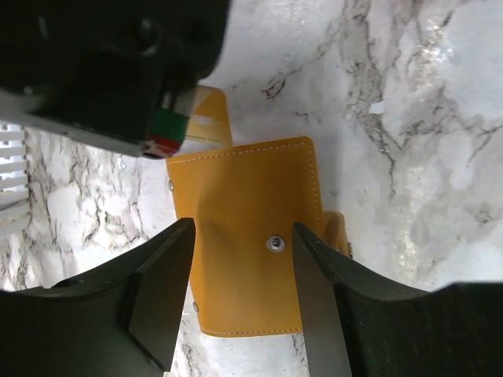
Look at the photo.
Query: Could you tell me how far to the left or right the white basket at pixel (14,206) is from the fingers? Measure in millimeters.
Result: left by 149 millimeters
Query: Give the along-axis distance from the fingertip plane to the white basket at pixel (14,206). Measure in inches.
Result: 1.5 inches
